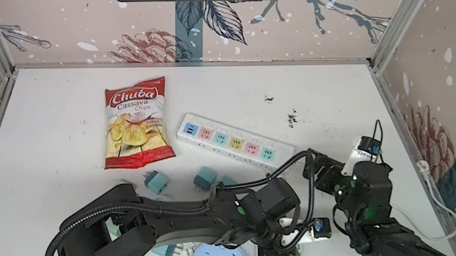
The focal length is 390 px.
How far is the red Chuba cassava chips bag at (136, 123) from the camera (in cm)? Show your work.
Endpoints: (105, 128), (166, 118)
Actual span ≈ 16.6 cm
Apparent span = √((166 − 105)² + (128 − 118)²) = 62 px
Depth = focal length × actual span / apparent span = 390 × 16.6 / 62 = 104.4 cm
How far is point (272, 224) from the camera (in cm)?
73.0
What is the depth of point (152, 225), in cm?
50.1
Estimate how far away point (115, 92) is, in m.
1.131
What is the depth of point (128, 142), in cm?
101.0
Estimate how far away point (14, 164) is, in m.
1.016
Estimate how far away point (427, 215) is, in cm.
91.2
